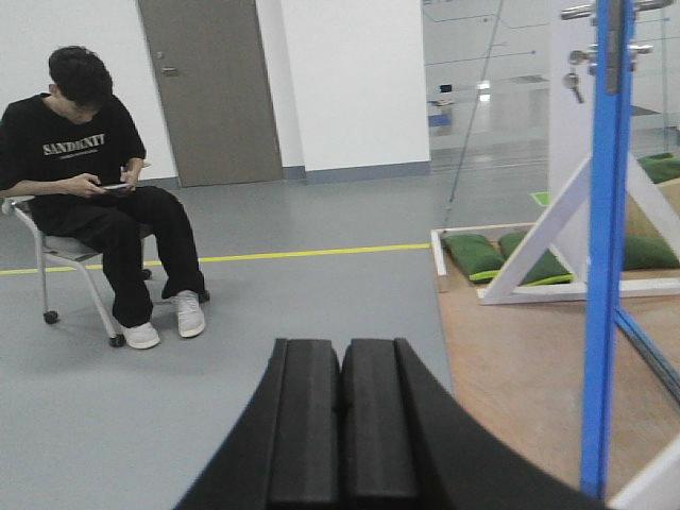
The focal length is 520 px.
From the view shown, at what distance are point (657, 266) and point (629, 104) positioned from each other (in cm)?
150.2

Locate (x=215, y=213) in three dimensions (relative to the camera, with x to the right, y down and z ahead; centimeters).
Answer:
(-88.0, -17.0, 371.2)

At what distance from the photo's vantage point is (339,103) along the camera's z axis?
391.9cm

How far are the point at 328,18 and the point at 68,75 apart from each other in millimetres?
2371

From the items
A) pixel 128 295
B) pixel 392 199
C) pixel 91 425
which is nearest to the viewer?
pixel 91 425

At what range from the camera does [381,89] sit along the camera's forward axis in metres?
3.853

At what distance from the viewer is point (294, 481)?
0.075m

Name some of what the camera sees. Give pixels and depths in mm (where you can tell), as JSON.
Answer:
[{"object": "chair", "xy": [54, 250], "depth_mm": 2072}, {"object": "silver handle", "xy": [578, 12]}, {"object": "thin blue upright strip", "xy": [605, 266], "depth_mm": 950}, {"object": "person", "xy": [89, 181], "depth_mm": 1986}]

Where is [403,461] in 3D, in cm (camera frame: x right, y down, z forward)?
(1.0, 3.6, 8.3)

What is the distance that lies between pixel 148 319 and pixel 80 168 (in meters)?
0.645

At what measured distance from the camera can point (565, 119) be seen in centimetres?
214.2

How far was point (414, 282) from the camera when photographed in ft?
7.639

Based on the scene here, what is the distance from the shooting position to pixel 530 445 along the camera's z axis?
1.333 m

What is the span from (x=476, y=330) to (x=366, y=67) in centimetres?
251.7

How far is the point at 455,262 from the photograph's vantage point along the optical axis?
2422 mm

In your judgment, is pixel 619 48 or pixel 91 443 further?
pixel 91 443

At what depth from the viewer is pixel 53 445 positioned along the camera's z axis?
1560 mm

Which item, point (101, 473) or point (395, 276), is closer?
point (101, 473)
